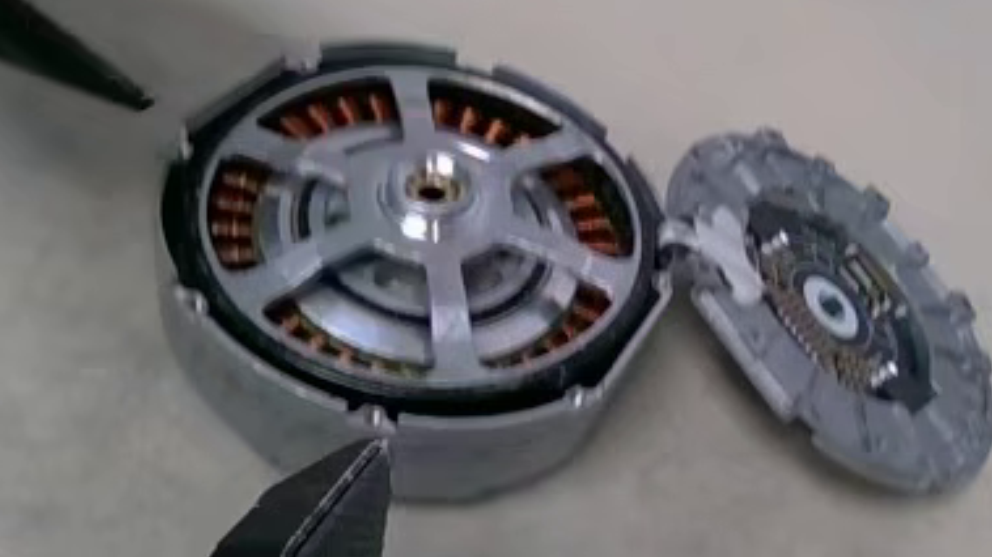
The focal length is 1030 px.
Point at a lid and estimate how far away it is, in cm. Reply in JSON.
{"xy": [828, 302], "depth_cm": 21.5}
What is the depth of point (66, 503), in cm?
15.1
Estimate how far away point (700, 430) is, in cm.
19.6
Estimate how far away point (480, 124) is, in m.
0.205
